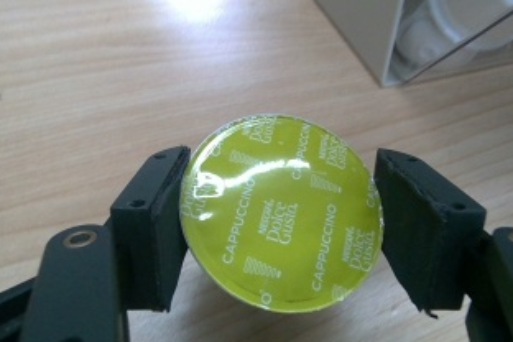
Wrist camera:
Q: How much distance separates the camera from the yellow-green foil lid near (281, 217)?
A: Close to 81mm.
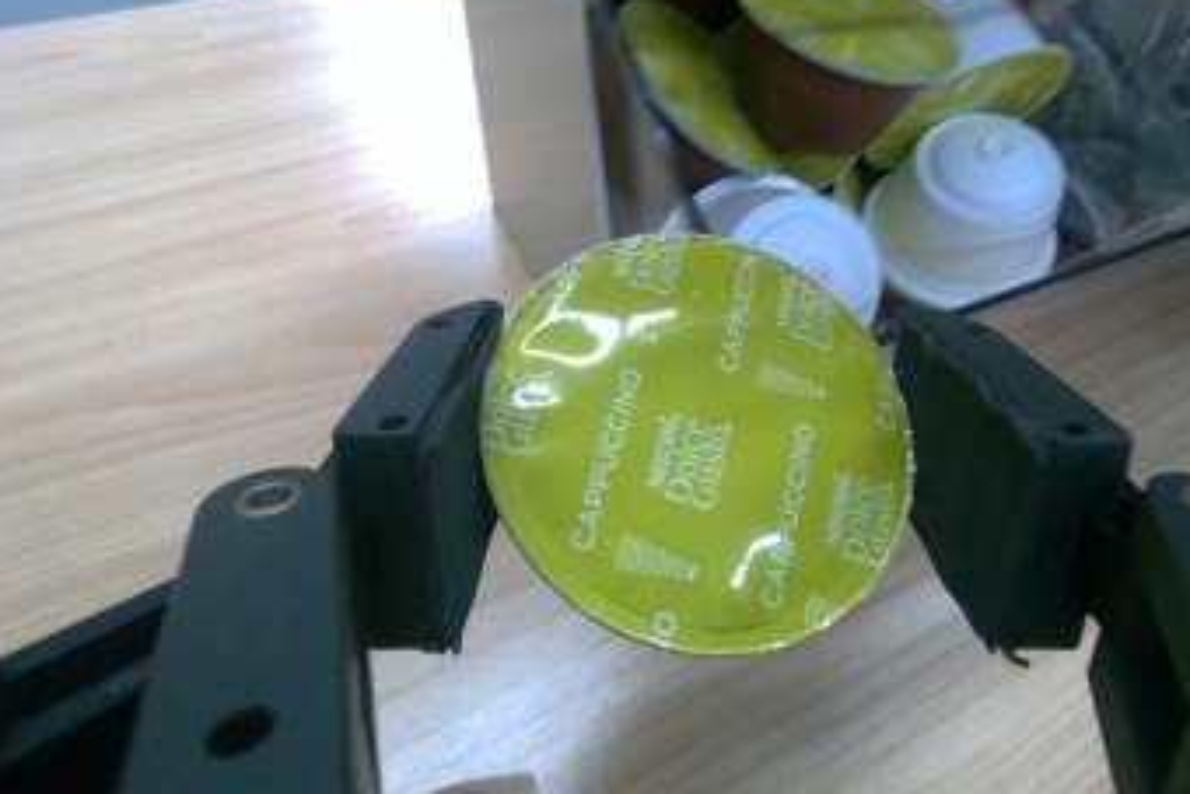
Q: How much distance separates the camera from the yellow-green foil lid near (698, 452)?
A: Close to 81mm.
